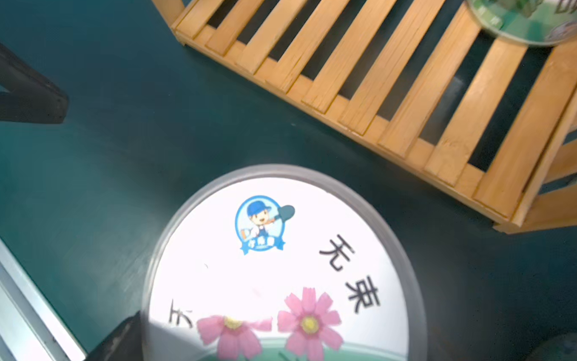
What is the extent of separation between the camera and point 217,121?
236 millimetres

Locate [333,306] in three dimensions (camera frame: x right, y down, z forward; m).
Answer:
(0.012, 0.033, 0.083)

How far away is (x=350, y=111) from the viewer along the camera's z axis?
0.207 meters

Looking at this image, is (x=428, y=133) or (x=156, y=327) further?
(x=428, y=133)

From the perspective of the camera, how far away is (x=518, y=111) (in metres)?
0.221

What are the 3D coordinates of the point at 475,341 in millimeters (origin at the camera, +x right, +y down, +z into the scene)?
(111, 90, 186)

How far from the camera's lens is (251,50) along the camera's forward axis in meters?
0.226

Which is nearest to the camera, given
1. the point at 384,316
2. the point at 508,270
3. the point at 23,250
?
the point at 384,316

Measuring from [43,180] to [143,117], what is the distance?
4.03 inches

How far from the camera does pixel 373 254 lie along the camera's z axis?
0.282ft

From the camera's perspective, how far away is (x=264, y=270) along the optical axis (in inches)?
3.38

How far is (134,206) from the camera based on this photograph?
223 mm

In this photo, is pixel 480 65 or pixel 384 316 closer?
pixel 384 316

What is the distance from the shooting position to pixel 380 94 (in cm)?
20.9

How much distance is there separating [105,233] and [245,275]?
19.0 centimetres

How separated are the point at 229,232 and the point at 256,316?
0.024 m

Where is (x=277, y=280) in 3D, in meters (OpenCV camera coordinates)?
(-0.004, 0.027, 0.085)

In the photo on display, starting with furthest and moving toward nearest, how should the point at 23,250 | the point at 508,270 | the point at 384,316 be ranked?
the point at 23,250, the point at 508,270, the point at 384,316

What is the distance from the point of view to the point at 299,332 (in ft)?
0.269

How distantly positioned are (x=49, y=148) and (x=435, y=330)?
334 mm

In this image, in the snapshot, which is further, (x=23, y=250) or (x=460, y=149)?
(x=23, y=250)

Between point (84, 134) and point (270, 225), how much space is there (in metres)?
0.243

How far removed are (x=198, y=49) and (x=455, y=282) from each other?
0.253m
